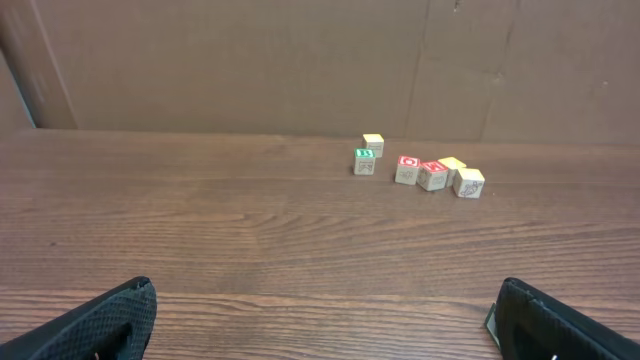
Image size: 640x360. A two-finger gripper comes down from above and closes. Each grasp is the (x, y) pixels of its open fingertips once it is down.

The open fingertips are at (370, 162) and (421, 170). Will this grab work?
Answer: No

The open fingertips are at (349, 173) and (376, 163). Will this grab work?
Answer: Yes

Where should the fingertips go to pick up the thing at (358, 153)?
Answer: [[346, 166], [379, 167]]

